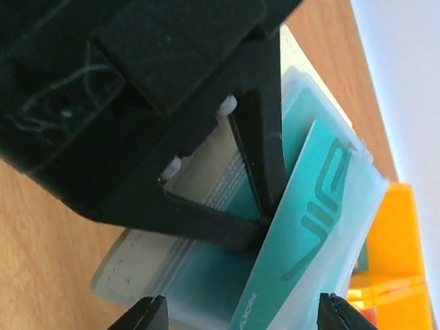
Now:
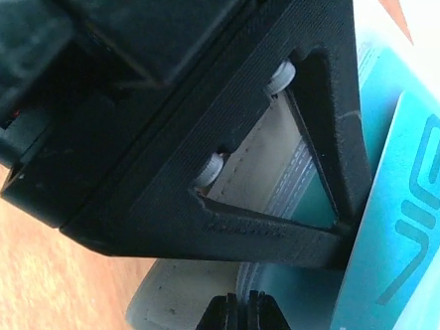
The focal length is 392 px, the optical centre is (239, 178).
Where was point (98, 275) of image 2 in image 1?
[63, 254]
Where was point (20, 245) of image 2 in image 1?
out of view
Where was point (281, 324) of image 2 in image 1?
on the gripper
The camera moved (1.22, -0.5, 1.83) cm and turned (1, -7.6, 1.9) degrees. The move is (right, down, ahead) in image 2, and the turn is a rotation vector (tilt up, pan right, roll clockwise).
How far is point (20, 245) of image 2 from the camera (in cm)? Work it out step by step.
Same point in image 1: out of view, so can't triangulate
Depth ~ 25.4 cm
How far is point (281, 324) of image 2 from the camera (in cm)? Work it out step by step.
Same point in image 1: it moves with the camera, so can't triangulate
Depth ~ 7.5 cm
